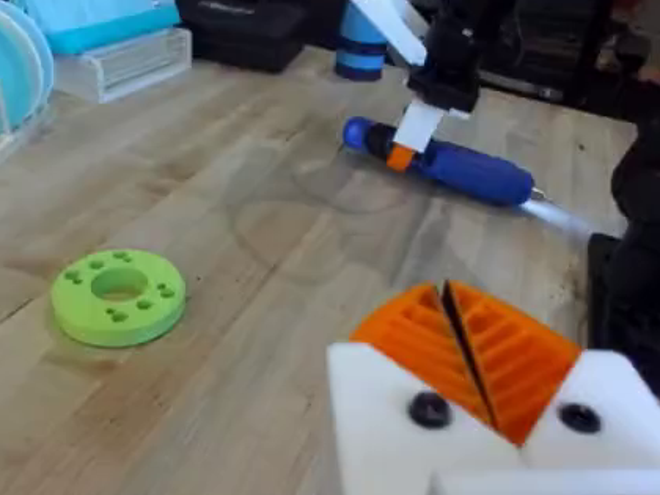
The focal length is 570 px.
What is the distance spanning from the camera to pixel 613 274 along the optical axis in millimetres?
463

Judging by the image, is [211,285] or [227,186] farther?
[227,186]

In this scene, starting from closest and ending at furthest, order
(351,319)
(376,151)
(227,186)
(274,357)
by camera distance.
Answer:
(274,357) < (351,319) < (227,186) < (376,151)

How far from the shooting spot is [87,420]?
0.321 m

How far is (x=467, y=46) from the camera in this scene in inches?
19.96

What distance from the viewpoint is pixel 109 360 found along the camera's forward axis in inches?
14.13

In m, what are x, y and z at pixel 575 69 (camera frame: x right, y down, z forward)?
(0.651, -0.470, 1.561)

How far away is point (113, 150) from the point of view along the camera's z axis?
592 millimetres

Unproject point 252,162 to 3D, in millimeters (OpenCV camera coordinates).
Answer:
(-83, -90, 610)

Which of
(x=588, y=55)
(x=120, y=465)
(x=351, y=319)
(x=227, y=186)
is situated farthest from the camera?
(x=588, y=55)

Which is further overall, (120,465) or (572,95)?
(572,95)

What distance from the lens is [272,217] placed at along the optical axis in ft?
1.730

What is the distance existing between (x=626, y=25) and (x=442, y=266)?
1504 mm

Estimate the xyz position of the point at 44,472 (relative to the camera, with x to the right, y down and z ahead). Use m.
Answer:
(-0.150, 0.118, 0.292)

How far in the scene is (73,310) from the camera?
365mm

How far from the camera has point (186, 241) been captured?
47.7 centimetres

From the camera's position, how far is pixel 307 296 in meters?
0.441

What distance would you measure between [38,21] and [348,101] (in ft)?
1.277

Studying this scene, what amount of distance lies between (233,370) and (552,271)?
307 mm

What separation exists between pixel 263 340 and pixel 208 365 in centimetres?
4.4

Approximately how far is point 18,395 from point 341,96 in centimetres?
59.9

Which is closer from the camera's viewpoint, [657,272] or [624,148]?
[657,272]

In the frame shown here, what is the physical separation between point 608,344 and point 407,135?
26.5 centimetres
